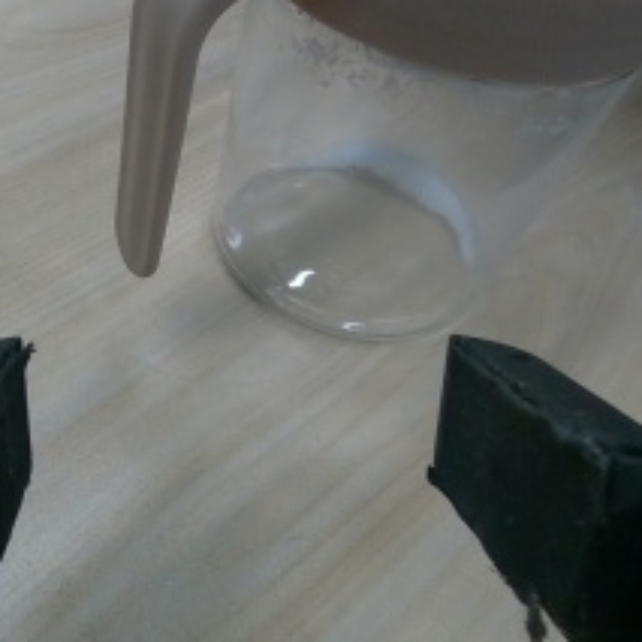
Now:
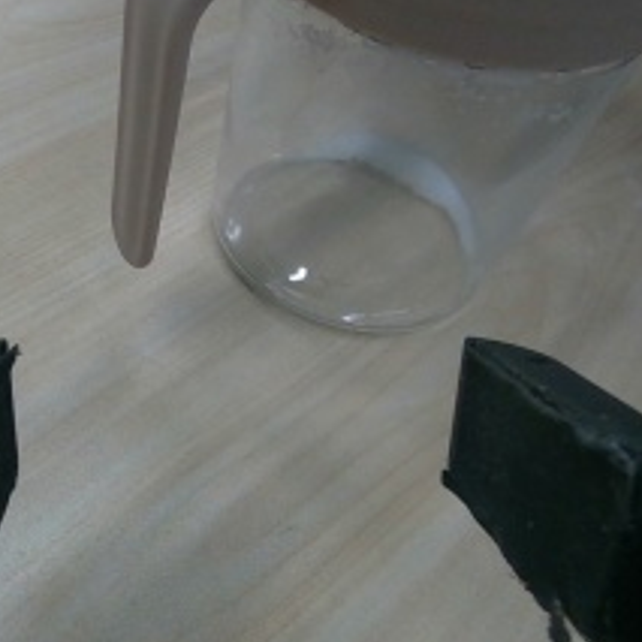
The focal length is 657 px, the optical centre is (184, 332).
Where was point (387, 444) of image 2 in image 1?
[389, 451]
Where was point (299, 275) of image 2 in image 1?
[301, 283]
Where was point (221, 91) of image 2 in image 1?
[220, 99]
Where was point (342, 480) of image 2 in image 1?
[345, 488]
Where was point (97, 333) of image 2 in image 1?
[101, 341]
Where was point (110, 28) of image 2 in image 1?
[109, 36]
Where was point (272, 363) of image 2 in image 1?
[275, 370]
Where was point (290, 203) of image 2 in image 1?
[293, 213]
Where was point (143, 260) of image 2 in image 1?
[147, 269]
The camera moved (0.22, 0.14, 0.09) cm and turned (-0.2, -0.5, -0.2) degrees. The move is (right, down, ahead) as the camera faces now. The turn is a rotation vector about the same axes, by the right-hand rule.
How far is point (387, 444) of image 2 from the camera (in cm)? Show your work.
Same point in image 1: (389, 451)
Lens distortion: small
Without the rotation = (389, 451) rotated by (0.2, 0.5, 0.2) degrees = (395, 450)
Disparity in x = 395 - 387 = 8 px, too small to triangulate
Estimated depth ≈ 14.9 cm
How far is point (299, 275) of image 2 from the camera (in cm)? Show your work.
Same point in image 1: (301, 283)
Lens distortion: small
Without the rotation = (301, 283) rotated by (0.2, 0.5, 0.2) degrees = (307, 281)
Disparity in x = 307 - 299 = 8 px, too small to triangulate
Estimated depth ≈ 15.7 cm
